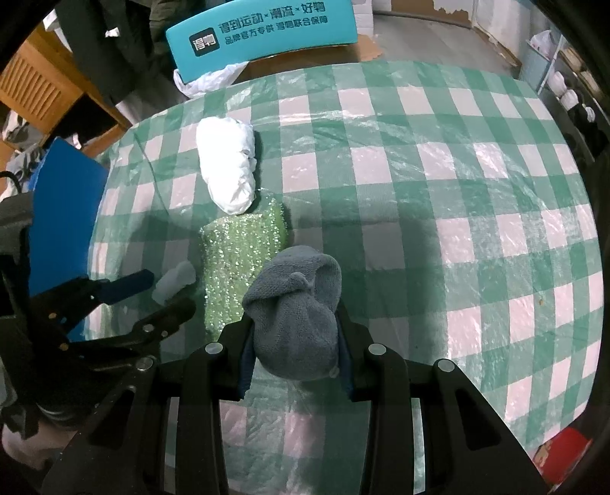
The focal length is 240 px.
- lens-to-surface at <236, 177> distance (centimeters): 16.4
- depth gap the surface at <316, 71> vs the surface at <163, 373> (centimeters): 12.8
- measured depth of the surface at <324, 401> (centimeters): 13.7
- est. distance the surface at <163, 373> to the surface at <264, 277> (centimeters): 5.6
